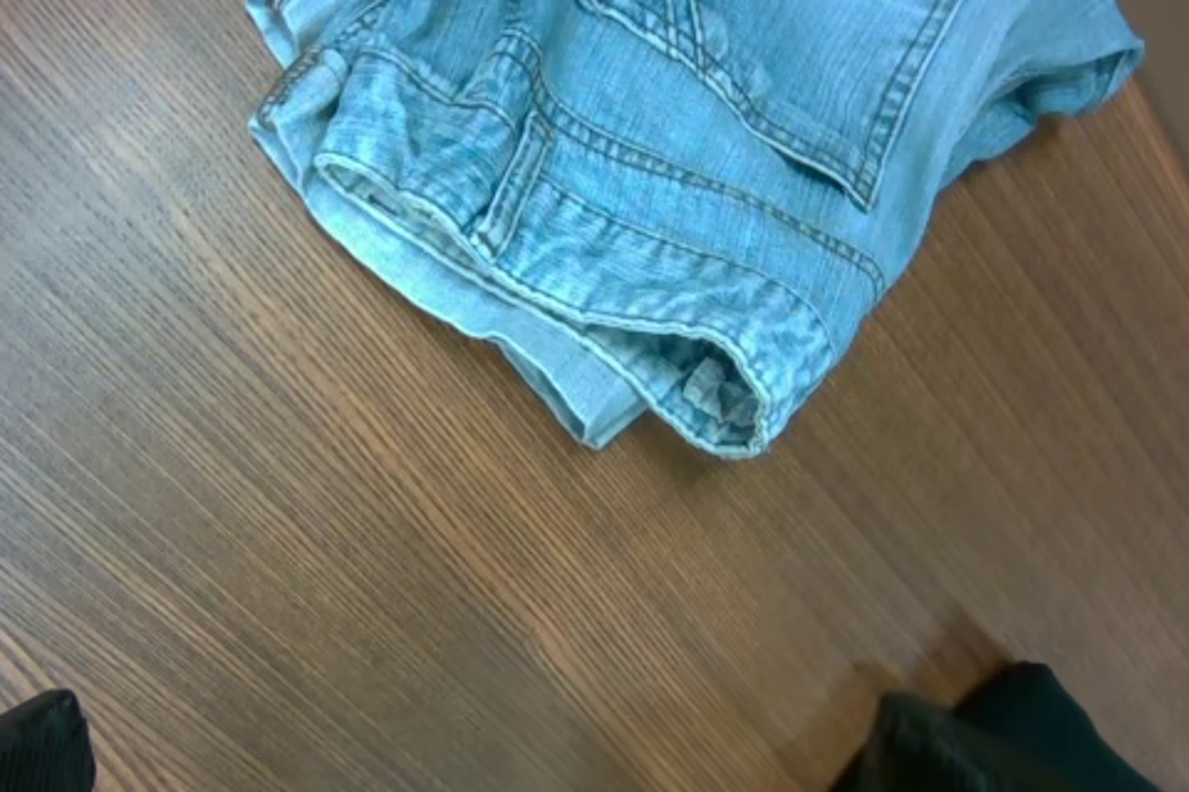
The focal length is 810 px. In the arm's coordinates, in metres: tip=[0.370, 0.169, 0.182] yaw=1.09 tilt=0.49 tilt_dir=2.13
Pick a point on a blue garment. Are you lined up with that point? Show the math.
Blue garment: pixel (635, 176)
Going straight down, the gripper lands at: (338, 520)
Gap right in the picture ≈ 0.097 m
Gap up in the picture ≈ 0.119 m
Picture right, in the arm's axes = (cos(yaw), sin(yaw)) = (cos(1.09), sin(1.09)) = (0.462, 0.887)
Picture up, in the arm's axes = (-sin(yaw), cos(yaw)) = (-0.887, 0.462)
Move = gap right × picture right + gap up × picture up = 0.097 × (0.462, 0.887) + 0.119 × (-0.887, 0.462) = (-0.061, 0.141) m
New position = tip + move = (0.370, 0.169) + (-0.061, 0.141) = (0.309, 0.310) m
Length of the move = √((-0.061)² + 0.141²) = 0.154 m
Lined up (within 0.02 m)? 0.154 ≥ 0.02, so no
